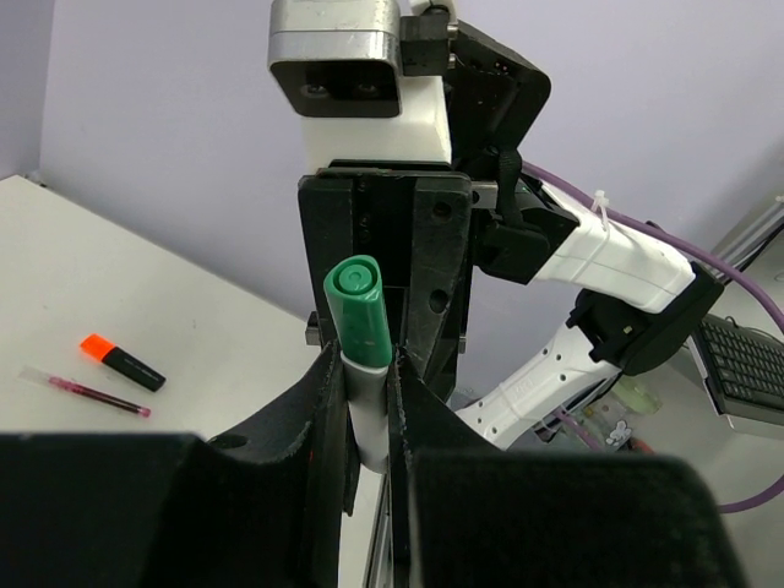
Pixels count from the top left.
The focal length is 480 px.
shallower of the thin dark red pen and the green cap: green cap
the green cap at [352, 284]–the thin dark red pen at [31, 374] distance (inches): 23
